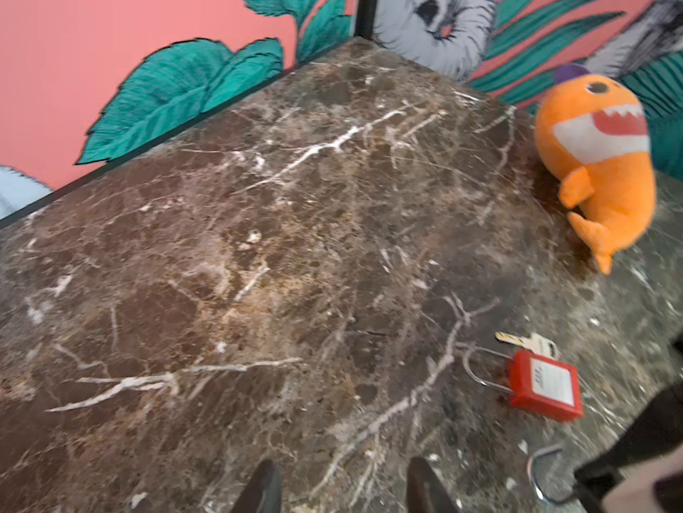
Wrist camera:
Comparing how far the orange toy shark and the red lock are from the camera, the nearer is the red lock.
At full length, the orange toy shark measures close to 21.7 cm.
